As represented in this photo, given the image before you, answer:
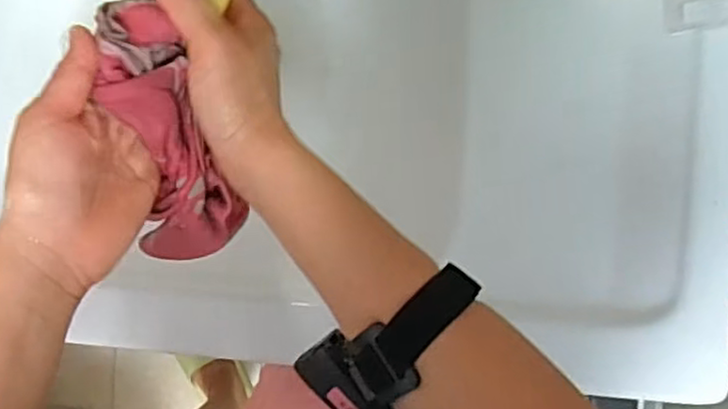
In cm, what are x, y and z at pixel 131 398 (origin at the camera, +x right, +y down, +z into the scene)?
(-46.0, 38.1, 128.3)

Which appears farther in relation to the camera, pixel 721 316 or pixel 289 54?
pixel 289 54

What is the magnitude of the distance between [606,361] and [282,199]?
34.2 centimetres

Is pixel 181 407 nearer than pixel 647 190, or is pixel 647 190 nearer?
pixel 647 190

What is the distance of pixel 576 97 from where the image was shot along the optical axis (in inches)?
22.90

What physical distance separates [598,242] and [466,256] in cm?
9.9

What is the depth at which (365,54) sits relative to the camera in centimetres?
66.6

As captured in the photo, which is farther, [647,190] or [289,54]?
[289,54]

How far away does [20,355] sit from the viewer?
0.301 metres

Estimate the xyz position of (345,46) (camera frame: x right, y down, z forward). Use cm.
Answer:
(-2.3, -15.5, 68.0)

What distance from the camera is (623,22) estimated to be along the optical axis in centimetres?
57.2

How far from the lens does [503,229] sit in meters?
0.596

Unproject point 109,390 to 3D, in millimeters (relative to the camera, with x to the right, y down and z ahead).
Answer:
(-514, 375, 1307)

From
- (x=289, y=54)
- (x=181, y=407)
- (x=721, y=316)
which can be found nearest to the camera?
(x=721, y=316)

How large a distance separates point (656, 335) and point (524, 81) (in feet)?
0.717

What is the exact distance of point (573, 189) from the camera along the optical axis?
0.590 meters

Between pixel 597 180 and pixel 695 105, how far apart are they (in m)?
0.085

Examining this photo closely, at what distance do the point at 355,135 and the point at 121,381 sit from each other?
88.7 centimetres

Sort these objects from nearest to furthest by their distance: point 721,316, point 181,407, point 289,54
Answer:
point 721,316, point 289,54, point 181,407

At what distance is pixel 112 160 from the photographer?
0.351 meters

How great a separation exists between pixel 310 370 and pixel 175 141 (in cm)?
15.3

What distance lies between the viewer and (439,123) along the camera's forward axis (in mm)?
607

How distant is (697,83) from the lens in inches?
22.42
